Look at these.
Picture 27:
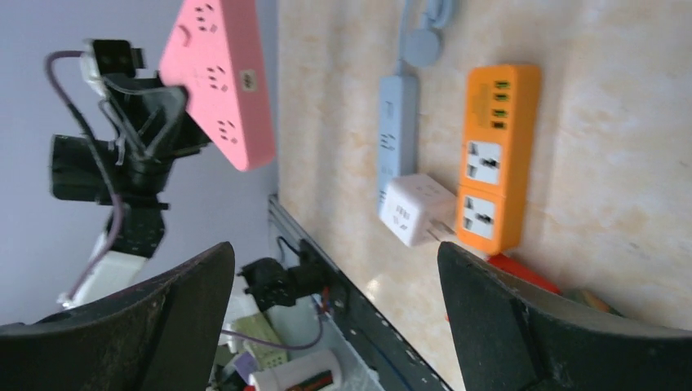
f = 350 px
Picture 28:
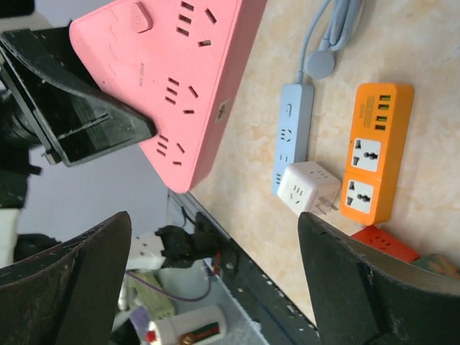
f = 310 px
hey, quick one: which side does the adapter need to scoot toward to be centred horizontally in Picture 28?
Left.

